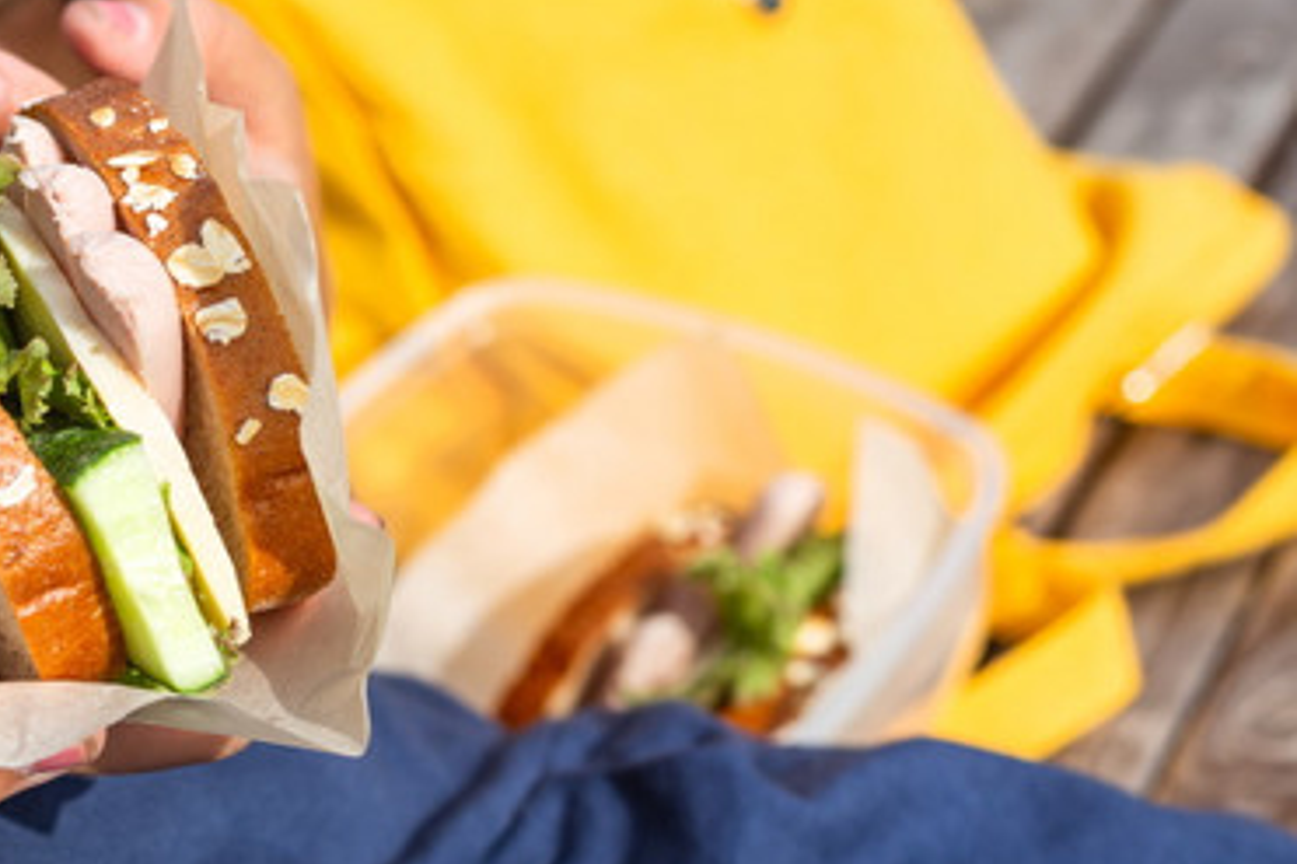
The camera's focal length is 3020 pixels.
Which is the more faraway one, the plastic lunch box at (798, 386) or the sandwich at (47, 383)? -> The plastic lunch box.
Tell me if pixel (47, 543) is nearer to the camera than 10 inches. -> No.
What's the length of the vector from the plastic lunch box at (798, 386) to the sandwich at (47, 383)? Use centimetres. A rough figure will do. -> About 32 centimetres.
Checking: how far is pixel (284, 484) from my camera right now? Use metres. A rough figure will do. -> About 0.44 metres.
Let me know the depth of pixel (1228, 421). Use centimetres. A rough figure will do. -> About 76 centimetres.
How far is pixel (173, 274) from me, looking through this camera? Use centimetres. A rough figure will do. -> About 44 centimetres.
